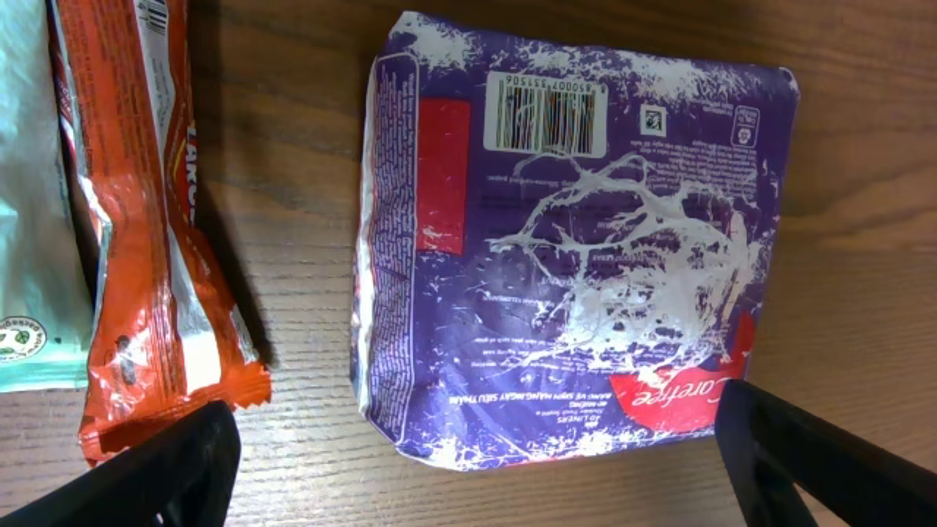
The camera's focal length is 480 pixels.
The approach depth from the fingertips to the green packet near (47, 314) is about 2.9 centimetres.
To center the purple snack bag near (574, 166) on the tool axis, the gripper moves 2.8 centimetres right and 4.3 centimetres up.
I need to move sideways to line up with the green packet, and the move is 10.4 centimetres left.
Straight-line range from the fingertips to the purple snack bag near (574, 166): 7.0 centimetres.
